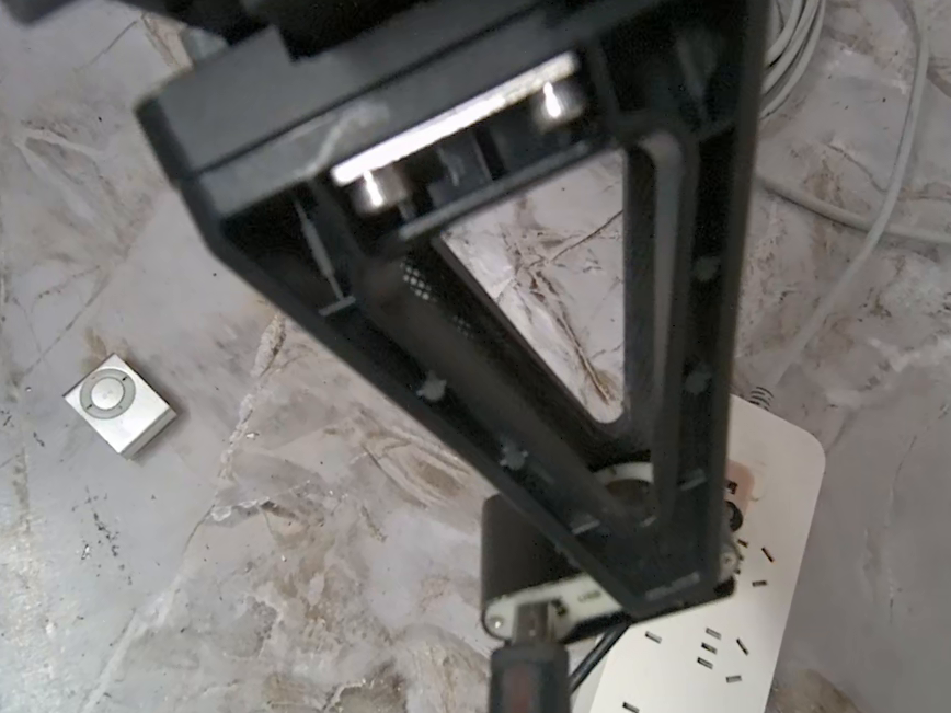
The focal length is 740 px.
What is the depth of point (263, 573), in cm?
33.0
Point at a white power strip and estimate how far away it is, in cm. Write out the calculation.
Pixel: (673, 699)
Opposite edges: (602, 663), (766, 703)
Span in the image = sqrt((766 - 602)^2 + (703 - 663)^2) = 169 px
Actual span ≈ 7.4 cm
Depth = focal length * actual span / span in the image = 740 * 7.4 / 169 = 32.4 cm
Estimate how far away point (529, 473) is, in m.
0.102
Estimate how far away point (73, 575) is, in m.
0.317
